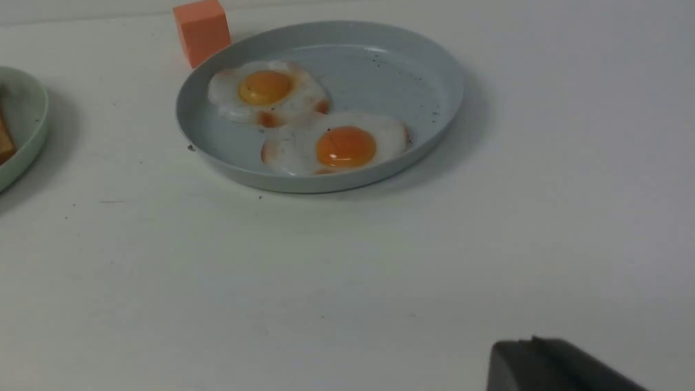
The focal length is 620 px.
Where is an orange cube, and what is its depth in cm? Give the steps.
Location: (203, 32)
Endpoints: (179, 38), (227, 26)
Size in the image = √((227 − 179)² + (38 − 26)²) = 49 px
Real size ≈ 3.7 cm
Depth = focal length × real size ÷ size in the image = 620 × 3.7 ÷ 49 = 46.8 cm
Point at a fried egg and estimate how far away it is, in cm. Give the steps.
Location: (265, 92)
Endpoints: (217, 108), (315, 79)
Size in the image = √((315 − 217)² + (108 − 79)²) = 102 px
Real size ≈ 7.1 cm
Depth = focal length × real size ÷ size in the image = 620 × 7.1 ÷ 102 = 43.2 cm
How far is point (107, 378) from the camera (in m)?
0.290
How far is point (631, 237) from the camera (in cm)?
31.6
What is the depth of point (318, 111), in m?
0.417
